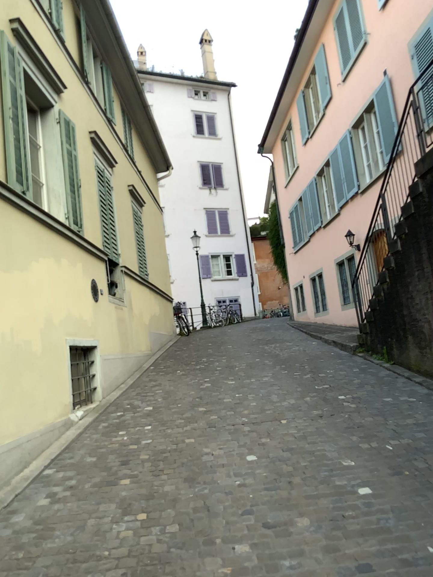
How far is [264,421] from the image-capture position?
4930 millimetres

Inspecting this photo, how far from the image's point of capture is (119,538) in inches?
113

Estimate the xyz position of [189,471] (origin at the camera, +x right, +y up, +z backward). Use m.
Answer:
(-0.22, -1.48, -3.81)

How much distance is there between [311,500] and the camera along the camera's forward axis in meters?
3.17

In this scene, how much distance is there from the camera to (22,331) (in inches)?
176

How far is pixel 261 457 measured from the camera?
3984mm

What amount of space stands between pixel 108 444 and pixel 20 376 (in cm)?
106

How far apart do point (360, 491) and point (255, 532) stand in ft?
2.83

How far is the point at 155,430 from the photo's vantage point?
4.94m

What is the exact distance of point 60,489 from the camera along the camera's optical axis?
12.0 ft

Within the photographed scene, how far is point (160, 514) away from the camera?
3.13m

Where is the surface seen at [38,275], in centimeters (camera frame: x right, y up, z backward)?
(-187, 12, -498)

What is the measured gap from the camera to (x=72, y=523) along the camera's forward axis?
3104 millimetres

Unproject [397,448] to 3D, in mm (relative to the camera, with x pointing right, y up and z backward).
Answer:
(1494, -1346, -3959)
